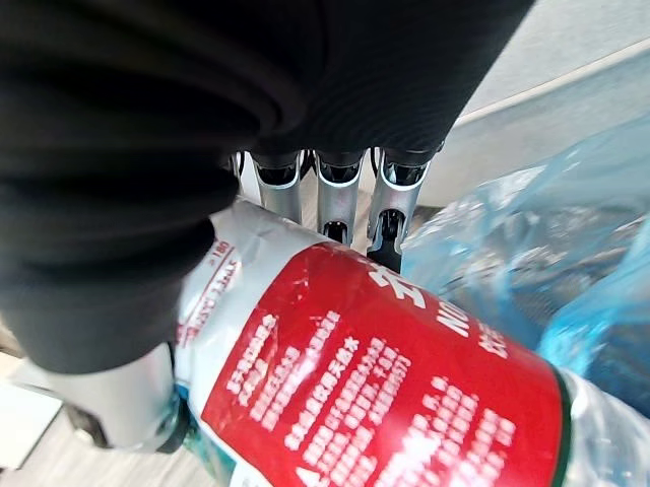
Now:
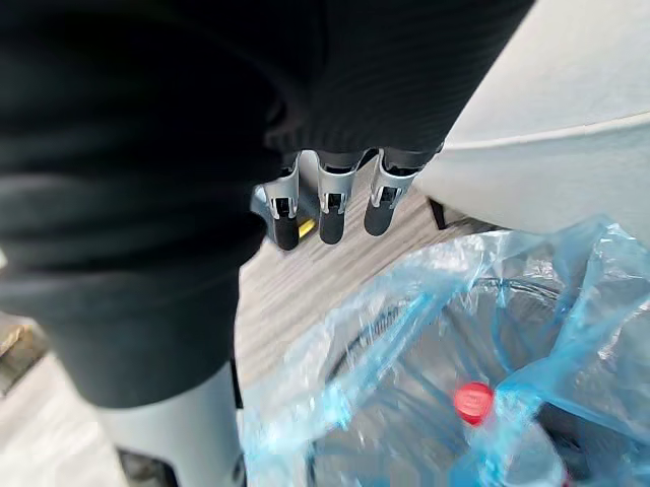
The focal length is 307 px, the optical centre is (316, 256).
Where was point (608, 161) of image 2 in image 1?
[583, 107]
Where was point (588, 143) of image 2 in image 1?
[558, 94]
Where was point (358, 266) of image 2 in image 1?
hidden
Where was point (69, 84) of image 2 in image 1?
on the gripper
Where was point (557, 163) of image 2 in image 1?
[528, 123]
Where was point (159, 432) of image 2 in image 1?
moved
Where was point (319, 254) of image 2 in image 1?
hidden
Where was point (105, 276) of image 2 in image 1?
on the gripper
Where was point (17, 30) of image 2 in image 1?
on the gripper
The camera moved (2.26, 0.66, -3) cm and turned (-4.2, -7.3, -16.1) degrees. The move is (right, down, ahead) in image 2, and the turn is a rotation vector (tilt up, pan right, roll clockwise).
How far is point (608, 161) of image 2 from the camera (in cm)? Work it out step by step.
In image 1: (583, 107)
Lens distortion: small
Without the rotation = (583, 107) rotated by (4.2, 7.3, 16.1) degrees = (714, 156)
Shift in x = 714 - 608 = 106 px
Pixels from centre = 714 - 316 = 398 px
Depth = (focal length * move right - pixels from centre * move ahead) / shift = (307 * 2.26 - 398 * (-3)) / 106 = (693.82 - (-1194)) / 106 = 1887.82 / 106 = 17.8 cm
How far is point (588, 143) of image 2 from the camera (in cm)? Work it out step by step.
In image 1: (558, 94)
Lens distortion: small
Without the rotation = (558, 94) rotated by (4.2, 7.3, 16.1) degrees = (687, 134)
Shift in x = 687 - 588 = 99 px
Pixels from centre = 687 - 316 = 371 px
Depth = (focal length * move right - pixels from centre * move ahead) / shift = (307 * 2.26 - 371 * (-3)) / 99 = (693.82 - (-1113)) / 99 = 1806.82 / 99 = 18.3 cm
